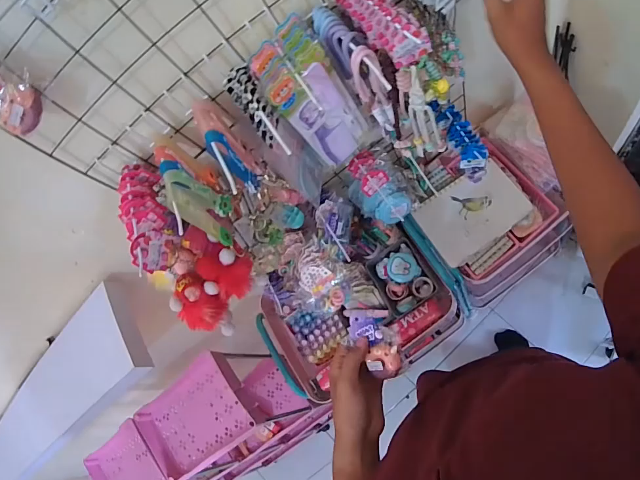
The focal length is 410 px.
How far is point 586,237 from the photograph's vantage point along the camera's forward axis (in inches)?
14.08

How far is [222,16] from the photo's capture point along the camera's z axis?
0.37 m

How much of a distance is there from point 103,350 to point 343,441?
37.4cm

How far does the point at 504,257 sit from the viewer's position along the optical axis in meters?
0.75

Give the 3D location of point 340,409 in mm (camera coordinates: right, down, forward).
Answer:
(16, 198, 444)

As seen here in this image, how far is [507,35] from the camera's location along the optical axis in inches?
13.88

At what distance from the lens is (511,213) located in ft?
2.42

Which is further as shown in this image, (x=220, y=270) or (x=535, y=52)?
(x=220, y=270)

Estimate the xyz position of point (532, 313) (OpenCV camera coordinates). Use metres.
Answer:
(0.754, 0.293, 1.312)

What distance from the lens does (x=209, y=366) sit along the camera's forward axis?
2.589 feet

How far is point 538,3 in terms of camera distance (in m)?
0.34

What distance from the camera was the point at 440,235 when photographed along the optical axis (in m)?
0.76

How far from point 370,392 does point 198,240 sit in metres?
0.27

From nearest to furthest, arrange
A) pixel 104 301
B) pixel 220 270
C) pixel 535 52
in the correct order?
pixel 535 52 < pixel 220 270 < pixel 104 301

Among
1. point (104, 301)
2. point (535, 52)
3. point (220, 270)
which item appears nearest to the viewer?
point (535, 52)

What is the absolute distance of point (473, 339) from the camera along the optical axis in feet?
4.34

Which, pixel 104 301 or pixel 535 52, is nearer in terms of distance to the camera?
pixel 535 52

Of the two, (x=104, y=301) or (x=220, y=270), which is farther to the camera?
(x=104, y=301)

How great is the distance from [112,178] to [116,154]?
1.20 inches

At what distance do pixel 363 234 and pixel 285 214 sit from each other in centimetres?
28.6

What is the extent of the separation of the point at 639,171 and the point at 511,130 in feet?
2.25

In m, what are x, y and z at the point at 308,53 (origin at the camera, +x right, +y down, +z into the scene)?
(-0.017, -0.185, 0.377)

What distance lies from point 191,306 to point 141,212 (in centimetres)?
12.2
